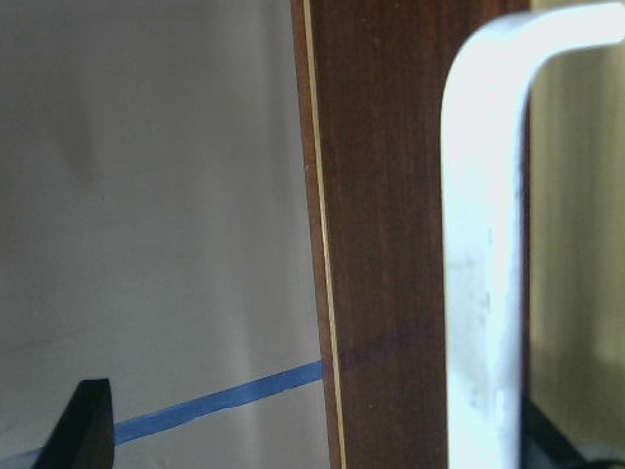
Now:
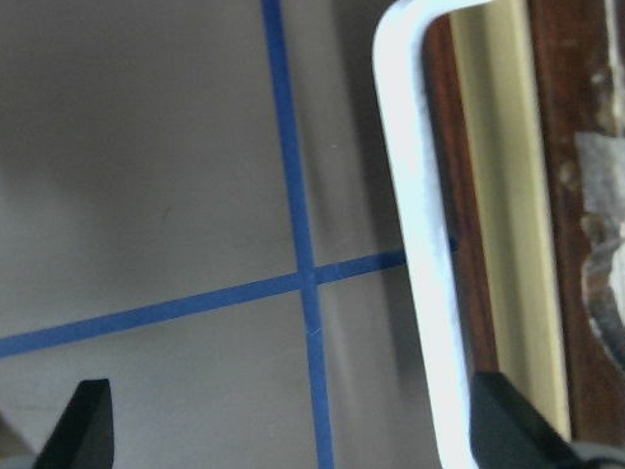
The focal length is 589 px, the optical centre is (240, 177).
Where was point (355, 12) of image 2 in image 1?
[5, 115]
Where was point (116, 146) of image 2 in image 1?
out of view
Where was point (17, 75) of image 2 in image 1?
out of view
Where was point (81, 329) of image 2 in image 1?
out of view
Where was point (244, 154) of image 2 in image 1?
out of view
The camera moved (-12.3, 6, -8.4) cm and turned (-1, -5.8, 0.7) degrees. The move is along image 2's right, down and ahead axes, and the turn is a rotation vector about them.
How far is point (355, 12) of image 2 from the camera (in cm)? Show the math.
In image 1: (5, 115)
Lens distortion: small
Without the rotation = (5, 115) rotated by (1, 5.8, -0.7) degrees = (71, 109)
Disparity in x = 71 − 355 = -284 px
Pixels from centre = 71 − 240 = -169 px
Depth = (focal length × move right − pixels from centre × move ahead) ÷ disparity = (589 × (-12.3) − (-169) × (-8.4)) ÷ (-284) = (-7244.7 − 1419.6) ÷ (-284) = -8664.3 ÷ (-284) = 30.5 cm
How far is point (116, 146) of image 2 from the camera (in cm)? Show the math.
In image 1: out of view, so can't triangulate
Depth by eye ≈ 27.9 cm
